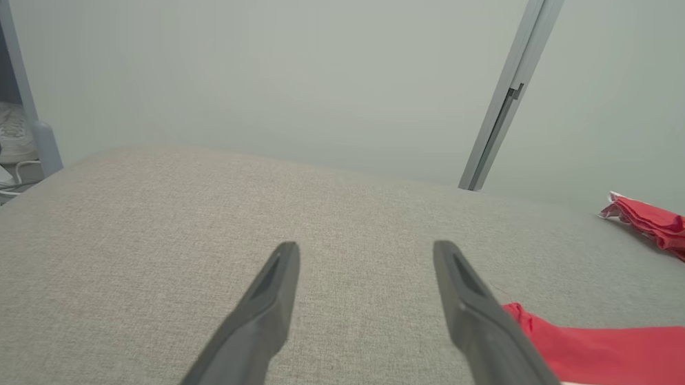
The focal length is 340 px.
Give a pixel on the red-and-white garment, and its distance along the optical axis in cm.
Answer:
[656, 352], 23.8 cm

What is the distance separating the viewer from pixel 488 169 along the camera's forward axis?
80.9 cm

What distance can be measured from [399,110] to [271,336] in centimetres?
71.1

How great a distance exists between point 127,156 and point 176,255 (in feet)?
0.808

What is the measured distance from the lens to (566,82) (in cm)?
70.9

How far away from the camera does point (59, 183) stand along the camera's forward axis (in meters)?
0.386

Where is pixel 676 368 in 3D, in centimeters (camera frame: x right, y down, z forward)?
(27.2, 14.3, 23.0)

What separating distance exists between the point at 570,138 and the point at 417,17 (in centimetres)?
45.4

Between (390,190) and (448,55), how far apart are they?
38.8 centimetres

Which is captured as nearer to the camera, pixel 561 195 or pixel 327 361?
pixel 327 361

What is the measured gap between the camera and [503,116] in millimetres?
754

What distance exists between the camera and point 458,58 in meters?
0.693

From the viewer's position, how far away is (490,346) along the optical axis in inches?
2.53

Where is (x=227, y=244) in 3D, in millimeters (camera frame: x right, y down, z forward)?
(-101, 47, 305)

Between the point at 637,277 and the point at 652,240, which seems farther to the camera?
the point at 652,240

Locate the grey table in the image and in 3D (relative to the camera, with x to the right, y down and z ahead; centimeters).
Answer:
(127,239), at (-18.4, 4.1, 30.0)

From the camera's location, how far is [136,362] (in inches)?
8.01

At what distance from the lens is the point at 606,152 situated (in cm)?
77.1

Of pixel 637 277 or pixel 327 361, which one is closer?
pixel 327 361
